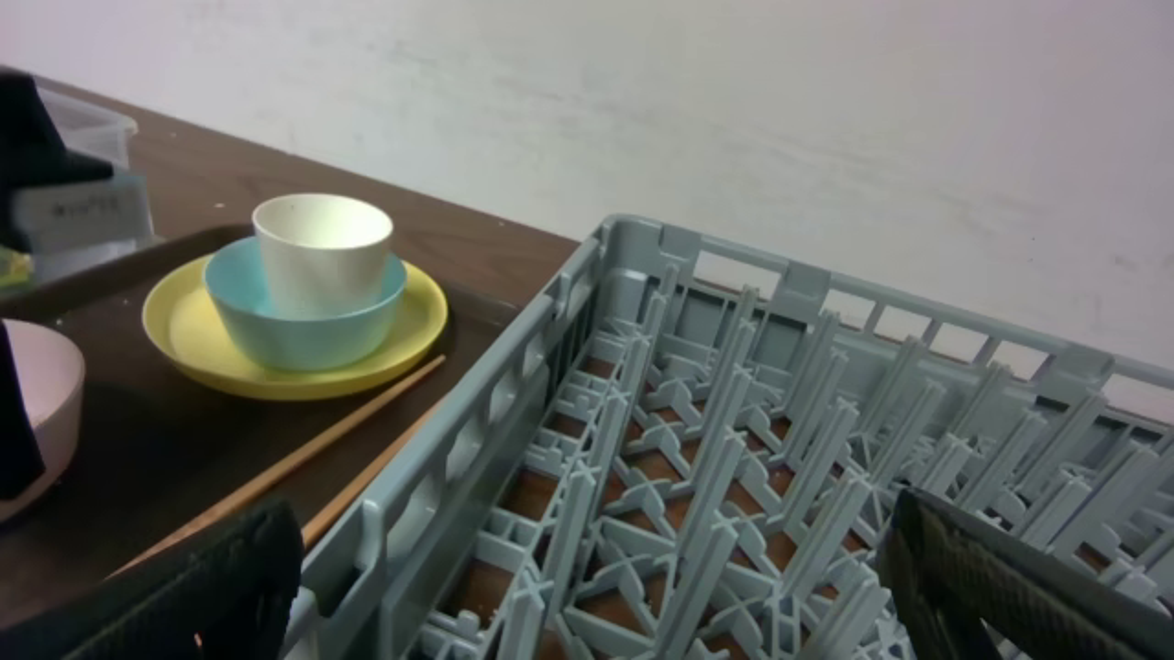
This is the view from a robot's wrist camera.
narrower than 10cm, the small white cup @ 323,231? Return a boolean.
true

